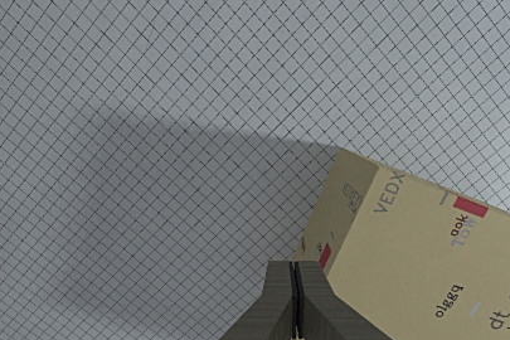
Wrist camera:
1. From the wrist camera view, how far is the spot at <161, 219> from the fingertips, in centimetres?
About 17.4 cm.
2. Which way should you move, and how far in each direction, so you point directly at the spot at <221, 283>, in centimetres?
Left by 5.7 cm and down by 8.2 cm.
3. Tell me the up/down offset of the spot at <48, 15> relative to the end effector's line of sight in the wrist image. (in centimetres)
Up by 14.3 cm.
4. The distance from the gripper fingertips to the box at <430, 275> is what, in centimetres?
About 9.5 cm.
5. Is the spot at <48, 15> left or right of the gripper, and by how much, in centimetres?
Left by 17.6 cm.
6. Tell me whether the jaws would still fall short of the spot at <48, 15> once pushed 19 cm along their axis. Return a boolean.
False
